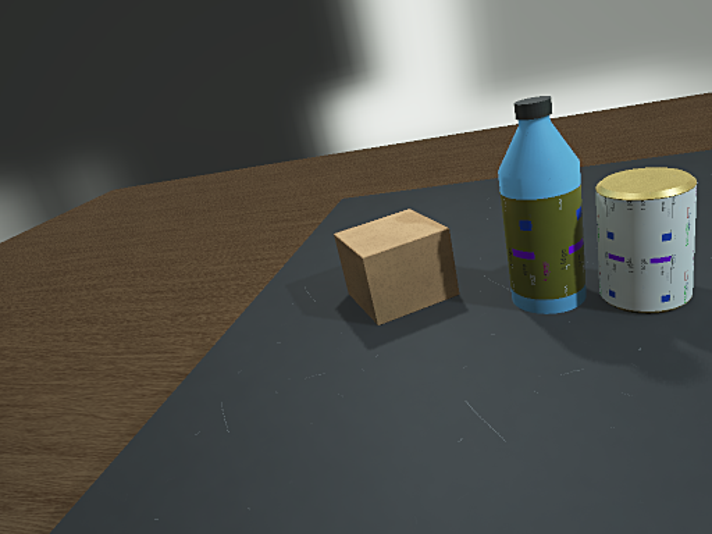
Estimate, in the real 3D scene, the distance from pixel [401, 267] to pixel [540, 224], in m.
0.14

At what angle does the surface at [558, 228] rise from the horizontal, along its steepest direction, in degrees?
90

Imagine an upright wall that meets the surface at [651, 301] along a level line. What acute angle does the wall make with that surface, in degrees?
0

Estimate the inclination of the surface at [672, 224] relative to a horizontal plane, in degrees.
90

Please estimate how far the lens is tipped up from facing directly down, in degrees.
67

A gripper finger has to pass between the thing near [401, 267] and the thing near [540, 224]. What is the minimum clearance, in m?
0.05

